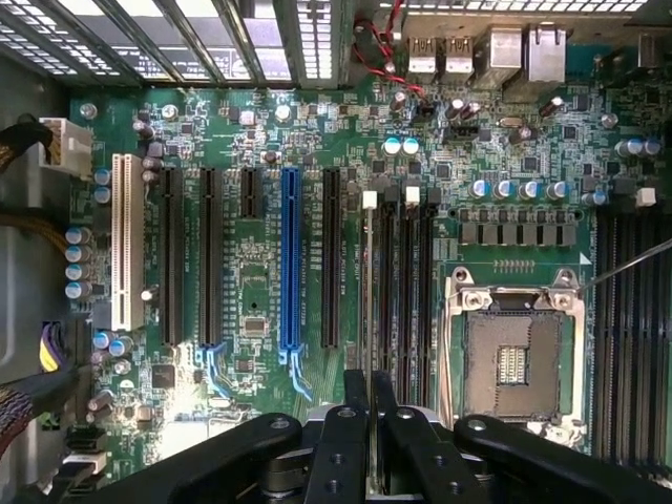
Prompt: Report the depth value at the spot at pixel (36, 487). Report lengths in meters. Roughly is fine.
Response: 0.20

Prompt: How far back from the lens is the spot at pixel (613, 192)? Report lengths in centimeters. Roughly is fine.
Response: 21

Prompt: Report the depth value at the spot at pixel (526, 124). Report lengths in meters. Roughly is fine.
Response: 0.21

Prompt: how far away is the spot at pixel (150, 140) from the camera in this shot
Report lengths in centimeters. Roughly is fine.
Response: 21

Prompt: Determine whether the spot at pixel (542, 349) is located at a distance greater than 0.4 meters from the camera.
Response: no

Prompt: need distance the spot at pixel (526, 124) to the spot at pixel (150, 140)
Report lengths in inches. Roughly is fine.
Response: 8

